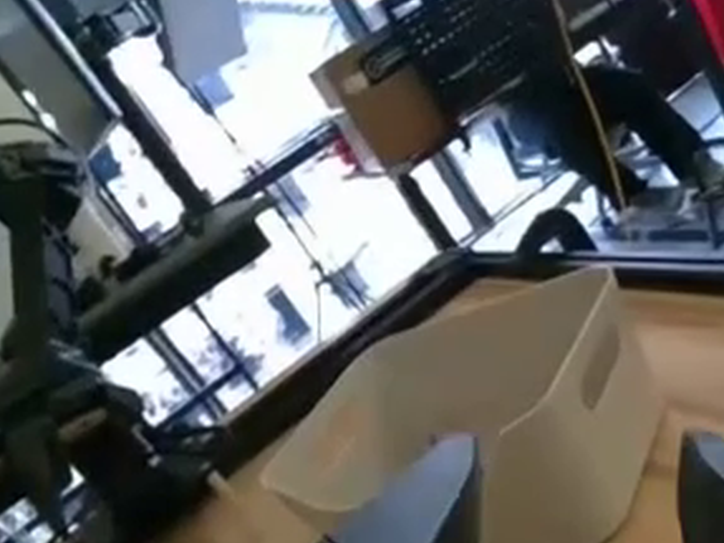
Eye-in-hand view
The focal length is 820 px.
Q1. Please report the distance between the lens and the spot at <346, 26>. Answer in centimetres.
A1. about 386.3 cm

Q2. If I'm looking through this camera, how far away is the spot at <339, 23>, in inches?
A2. about 151.6 in

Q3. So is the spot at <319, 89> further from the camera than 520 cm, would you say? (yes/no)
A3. no

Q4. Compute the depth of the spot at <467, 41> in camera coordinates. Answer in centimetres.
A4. about 247.3 cm

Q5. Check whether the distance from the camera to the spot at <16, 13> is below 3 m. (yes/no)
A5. yes

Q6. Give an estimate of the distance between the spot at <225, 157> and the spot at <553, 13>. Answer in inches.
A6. about 62.9 in

